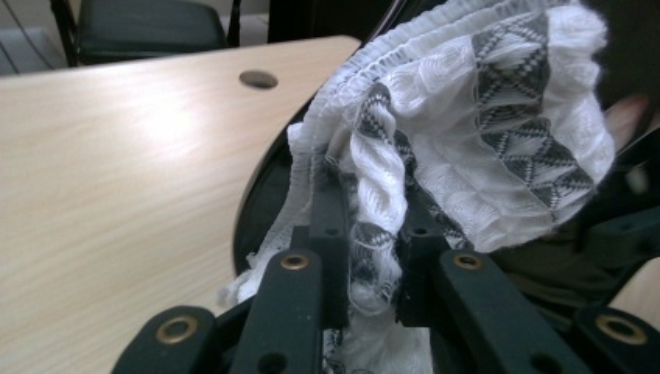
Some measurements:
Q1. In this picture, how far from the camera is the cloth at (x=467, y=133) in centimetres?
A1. 9.5 centimetres

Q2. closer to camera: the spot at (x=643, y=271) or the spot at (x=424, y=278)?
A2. The spot at (x=424, y=278)

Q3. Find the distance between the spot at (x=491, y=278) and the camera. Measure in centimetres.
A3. 6.5 centimetres

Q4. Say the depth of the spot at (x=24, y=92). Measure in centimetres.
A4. 32.2 centimetres

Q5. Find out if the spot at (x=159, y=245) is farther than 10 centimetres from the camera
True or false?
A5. True

